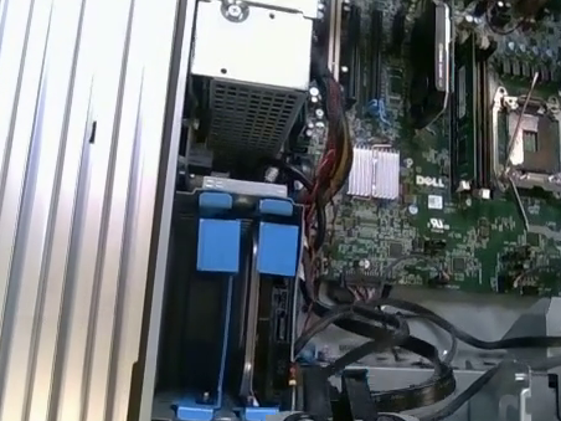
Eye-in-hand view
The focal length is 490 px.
So how far is the disk near column 277, row 252 from point column 8, row 85? No need to be exact. Tell me briefly.
Answer:
Roughly 0.29 metres.
Which one is more in the foreground, point column 436, row 311 or the disk near column 277, row 252? Tell me briefly.
Answer:
It looks like the disk near column 277, row 252 is nearer.
Which is more close to camera, the grey power-supply box near column 252, row 62 or point column 8, row 85? Tell me briefly.
Answer:
Closer: the grey power-supply box near column 252, row 62
I'd like the distance from the camera to point column 441, row 6. No need to be exact. Tell me briefly.
Answer:
About 0.39 metres.
Report the depth value at point column 58, row 255. No need to be exact. Tell me briefly.
Answer:
Close to 0.38 metres.
Check whether the distance from the camera to point column 163, row 188 exceeds 0.13 metres.
Answer:
yes
